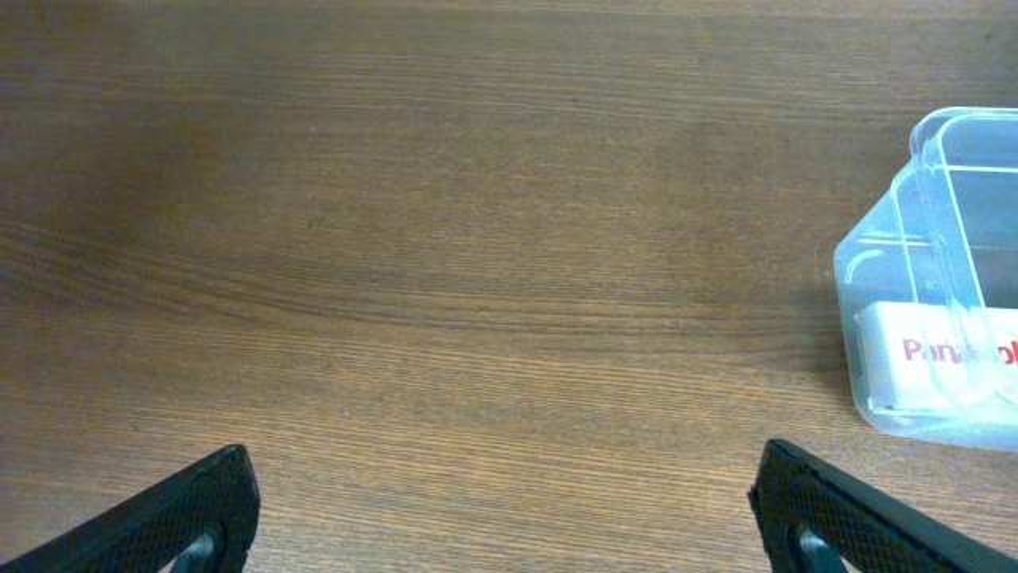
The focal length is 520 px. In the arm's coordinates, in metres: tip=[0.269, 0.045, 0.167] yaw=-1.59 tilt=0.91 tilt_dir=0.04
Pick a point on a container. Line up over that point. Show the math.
Container: at (928, 253)
Spot straight below the gripper: (533, 513)
Offset right in the picture: about 0.182 m
Offset up in the picture: about 0.105 m
Picture right, in the arm's axes = (cos(yaw), sin(yaw)) = (cos(-1.59), sin(-1.59)) = (-0.019, -1.000)
Picture up, in the arm's axes = (-sin(yaw), cos(yaw)) = (1.000, -0.019)
Move = offset right * picture right + offset up * picture up = 0.182 * (-0.019, -1.000) + 0.105 * (1.000, -0.019) = (0.102, -0.184) m
New position = tip + move = (0.269, 0.045) + (0.102, -0.184) = (0.371, -0.139) m
Length of the move = sqrt(0.102^2 + (-0.184)^2) = 0.210 m
Lined up already (within 0.02 m)? 0.210 >= 0.02, so no
